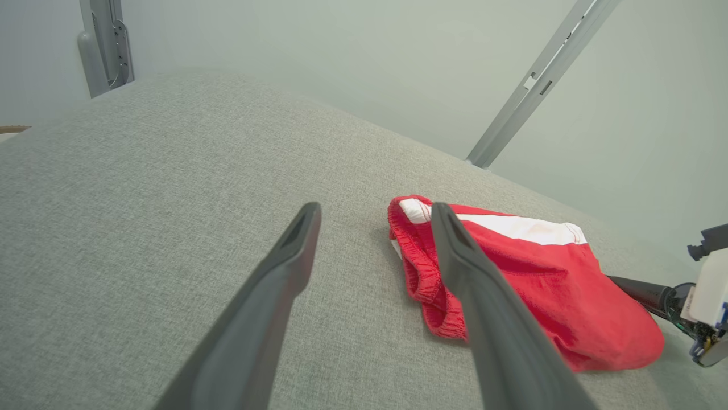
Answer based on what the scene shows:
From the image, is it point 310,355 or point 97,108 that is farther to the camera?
point 97,108

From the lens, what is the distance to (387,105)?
71.3 cm

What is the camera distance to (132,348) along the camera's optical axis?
0.149 m

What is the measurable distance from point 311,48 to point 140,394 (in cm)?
68.9

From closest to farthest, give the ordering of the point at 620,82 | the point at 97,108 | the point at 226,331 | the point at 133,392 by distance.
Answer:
the point at 226,331
the point at 133,392
the point at 97,108
the point at 620,82

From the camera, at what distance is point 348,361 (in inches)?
7.07

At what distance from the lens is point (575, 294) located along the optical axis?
0.211 meters

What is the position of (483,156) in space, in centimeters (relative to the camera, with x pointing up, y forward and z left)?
(10.5, 76.9, -32.9)

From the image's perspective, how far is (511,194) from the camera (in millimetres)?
426

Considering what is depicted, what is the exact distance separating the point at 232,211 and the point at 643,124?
90.1 cm

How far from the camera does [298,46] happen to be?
0.657 meters

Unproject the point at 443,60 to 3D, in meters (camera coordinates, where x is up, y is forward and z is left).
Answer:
(0.306, 0.630, -0.180)

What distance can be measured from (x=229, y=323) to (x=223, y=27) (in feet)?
2.620

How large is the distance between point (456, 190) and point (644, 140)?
65.5 centimetres

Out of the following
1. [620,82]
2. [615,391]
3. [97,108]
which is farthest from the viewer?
[620,82]

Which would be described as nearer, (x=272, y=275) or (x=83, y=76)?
(x=272, y=275)

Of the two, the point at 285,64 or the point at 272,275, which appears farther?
the point at 285,64

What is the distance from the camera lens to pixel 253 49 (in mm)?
676

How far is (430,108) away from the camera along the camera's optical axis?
0.703m

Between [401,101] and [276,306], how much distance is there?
696 mm

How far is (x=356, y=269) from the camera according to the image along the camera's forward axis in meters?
0.228

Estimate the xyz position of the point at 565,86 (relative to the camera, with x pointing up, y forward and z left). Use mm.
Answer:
(248, 628, -464)

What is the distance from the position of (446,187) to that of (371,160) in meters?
0.106
